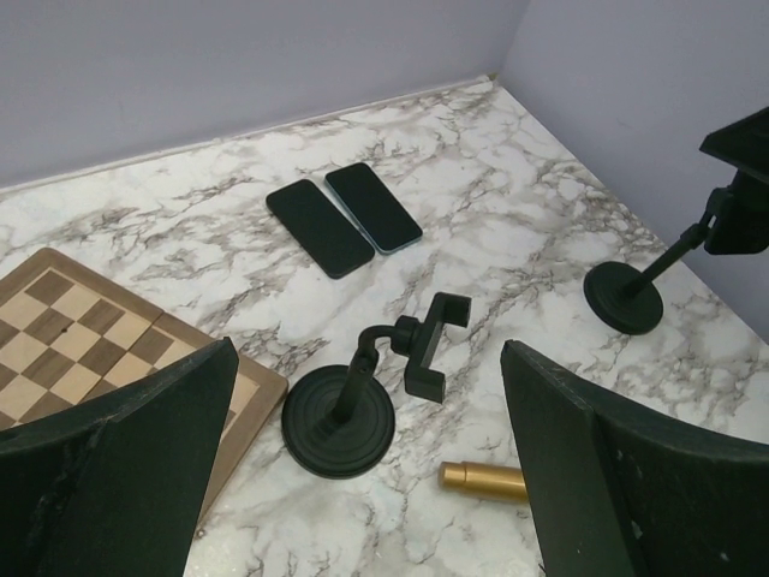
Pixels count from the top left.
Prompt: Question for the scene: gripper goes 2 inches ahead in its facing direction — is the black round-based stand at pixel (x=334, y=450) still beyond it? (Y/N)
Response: Y.

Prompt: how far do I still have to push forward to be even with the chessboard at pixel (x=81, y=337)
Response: Around 16.5 centimeters to go.

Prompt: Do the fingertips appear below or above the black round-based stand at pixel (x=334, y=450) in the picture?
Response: In the picture, the fingertips are above the black round-based stand at pixel (x=334, y=450).

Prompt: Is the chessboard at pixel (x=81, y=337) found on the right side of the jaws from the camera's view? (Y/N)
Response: N.

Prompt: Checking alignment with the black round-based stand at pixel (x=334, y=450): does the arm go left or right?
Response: Confirmed: left.

